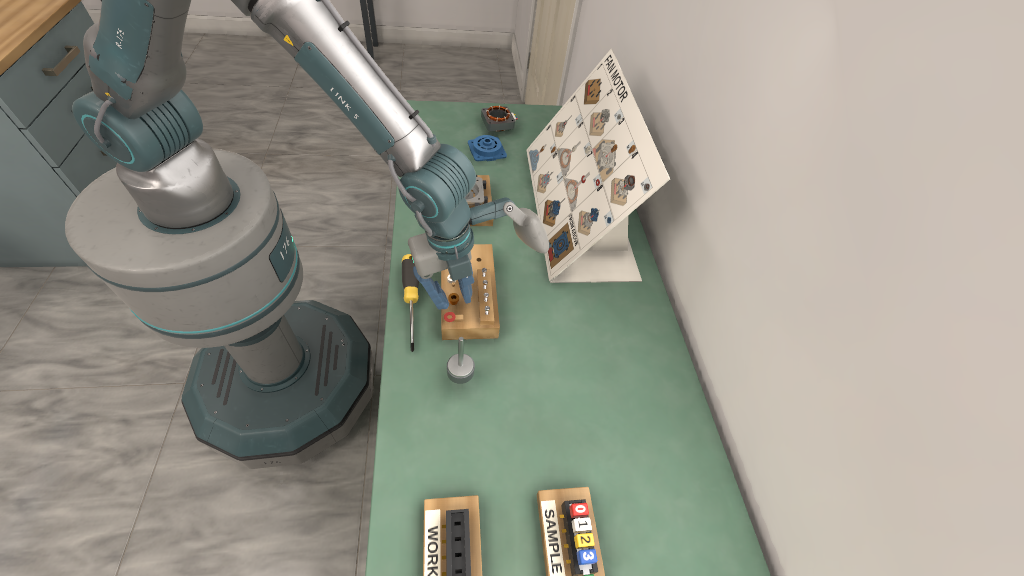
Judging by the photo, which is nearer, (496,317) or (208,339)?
(496,317)

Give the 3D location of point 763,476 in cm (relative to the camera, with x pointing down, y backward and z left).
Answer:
(27.9, -68.6, -37.2)

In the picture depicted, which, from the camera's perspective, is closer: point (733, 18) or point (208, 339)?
point (733, 18)

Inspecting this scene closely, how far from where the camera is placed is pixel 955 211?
0.420 m

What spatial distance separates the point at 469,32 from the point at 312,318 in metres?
2.354

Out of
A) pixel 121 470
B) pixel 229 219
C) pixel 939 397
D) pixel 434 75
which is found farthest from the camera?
pixel 434 75

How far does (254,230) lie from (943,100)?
98.7 centimetres

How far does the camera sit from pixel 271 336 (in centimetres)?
118.8

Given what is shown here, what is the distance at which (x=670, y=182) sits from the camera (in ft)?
3.134

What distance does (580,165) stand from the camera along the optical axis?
3.101ft

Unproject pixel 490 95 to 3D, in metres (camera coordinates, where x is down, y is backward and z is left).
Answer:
(-1.141, -2.748, 0.127)

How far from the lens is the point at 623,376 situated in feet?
2.652

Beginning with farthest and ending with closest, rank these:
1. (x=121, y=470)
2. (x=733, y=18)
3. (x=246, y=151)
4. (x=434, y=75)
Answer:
(x=434, y=75) → (x=246, y=151) → (x=121, y=470) → (x=733, y=18)

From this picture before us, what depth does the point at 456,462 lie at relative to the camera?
27.30 inches

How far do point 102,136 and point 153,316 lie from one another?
347 millimetres

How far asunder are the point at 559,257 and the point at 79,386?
1.627 m

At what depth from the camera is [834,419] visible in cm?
55.7

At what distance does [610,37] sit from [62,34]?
1676 millimetres

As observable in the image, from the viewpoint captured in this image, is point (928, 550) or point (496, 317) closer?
point (928, 550)

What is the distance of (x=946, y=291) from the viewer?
428 millimetres

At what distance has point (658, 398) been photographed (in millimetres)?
789

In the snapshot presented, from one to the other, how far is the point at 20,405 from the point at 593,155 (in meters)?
1.861

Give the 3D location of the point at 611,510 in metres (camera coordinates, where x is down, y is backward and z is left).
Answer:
(0.323, -0.673, -0.145)
